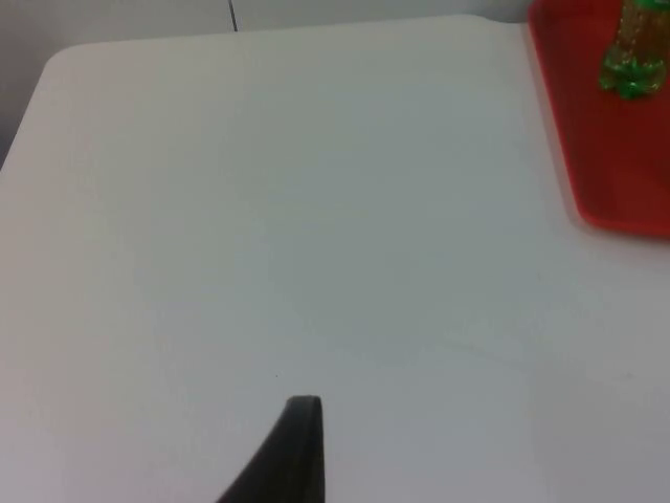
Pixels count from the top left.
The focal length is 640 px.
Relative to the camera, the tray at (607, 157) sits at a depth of 57 cm.
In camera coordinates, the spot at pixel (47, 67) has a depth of 71 cm.
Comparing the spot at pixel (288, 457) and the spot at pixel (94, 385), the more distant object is the spot at pixel (94, 385).
